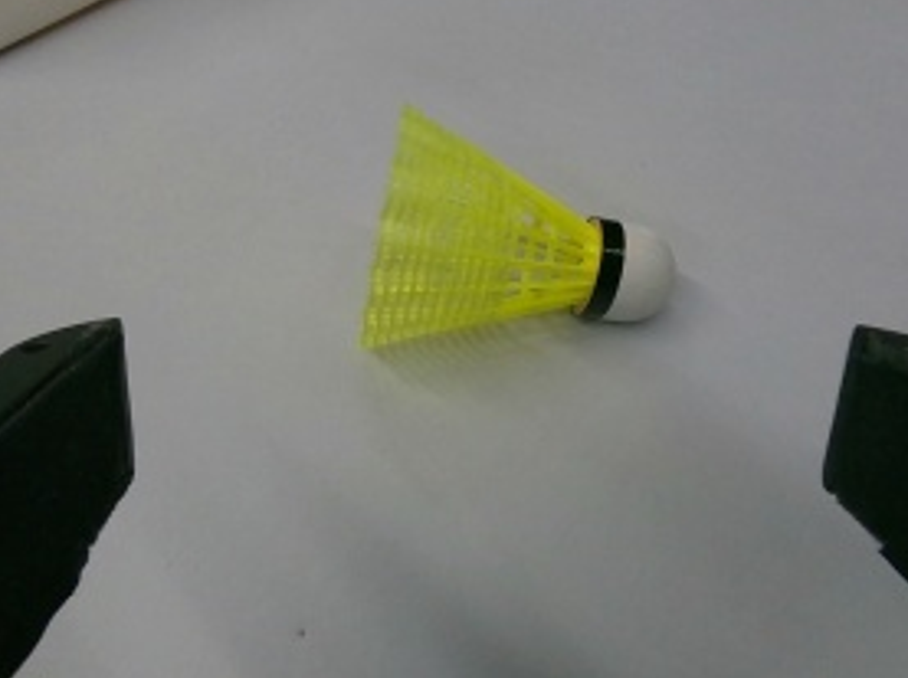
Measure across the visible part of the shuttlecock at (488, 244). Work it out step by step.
Real size: about 7.7 cm
Opposite edges: (383, 226), (673, 278)
Size in the image = sqrt((673 - 383)^2 + (278 - 226)^2) = 295 px
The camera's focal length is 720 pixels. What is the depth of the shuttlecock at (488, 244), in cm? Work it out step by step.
Distance = focal length * real size / size in the image = 720 * 7.7 / 295 = 18.8 cm
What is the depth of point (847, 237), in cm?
19.9
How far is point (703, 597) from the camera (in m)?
0.144
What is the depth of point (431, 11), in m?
0.322
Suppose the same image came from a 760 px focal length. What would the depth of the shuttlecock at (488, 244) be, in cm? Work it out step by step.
Distance = focal length * real size / size in the image = 760 * 7.7 / 295 = 19.8 cm
